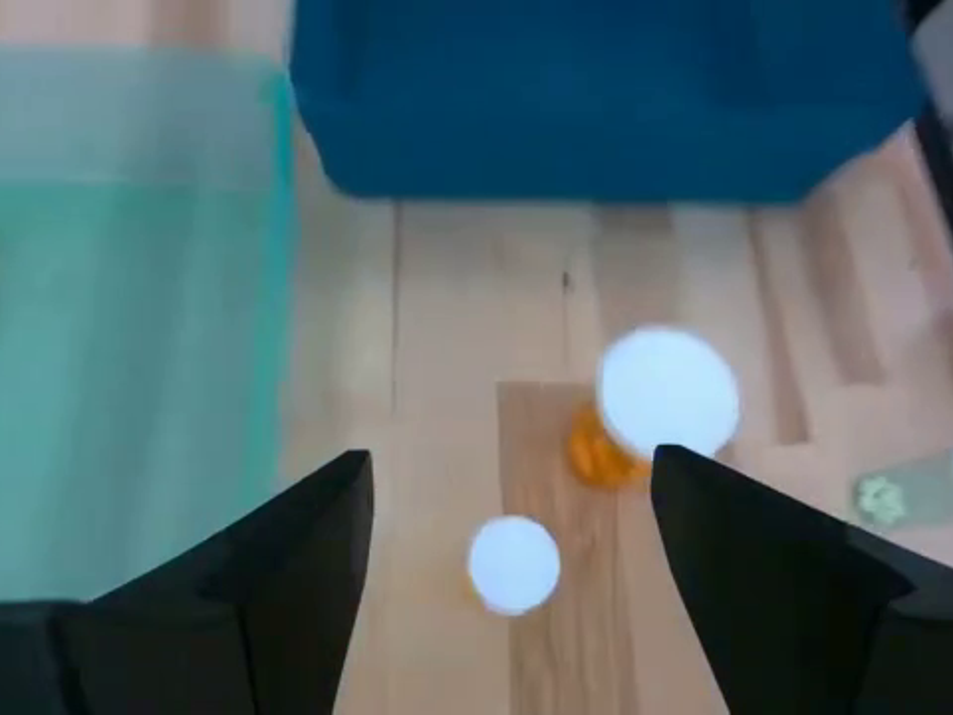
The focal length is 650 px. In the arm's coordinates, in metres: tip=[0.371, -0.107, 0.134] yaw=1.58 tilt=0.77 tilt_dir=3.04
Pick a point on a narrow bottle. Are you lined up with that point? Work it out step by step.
Narrow bottle: pixel (513, 563)
Spot straight below the gripper: (441, 570)
Offset right in the image ~ 0.015 m
Offset up in the image ~ -0.005 m
Image right, in the arm's axes = (cos(yaw), sin(yaw)) = (cos(1.58), sin(1.58)) = (-0.009, 1.000)
Image up, in the arm's axes = (-sin(yaw), cos(yaw)) = (-1.000, -0.009)
Move = offset right * image right + offset up * image up = 0.015 * (-0.009, 1.000) + (-0.005) * (-1.000, -0.009) = (0.005, 0.015) m
Target = tip + move = (0.371, -0.107) + (0.005, 0.015) = (0.376, -0.092) m
Length of the move = sqrt(0.005**2 + 0.015**2) = 0.016 m
Lined up (within 0.02 m)? 0.016 < 0.02, so yes
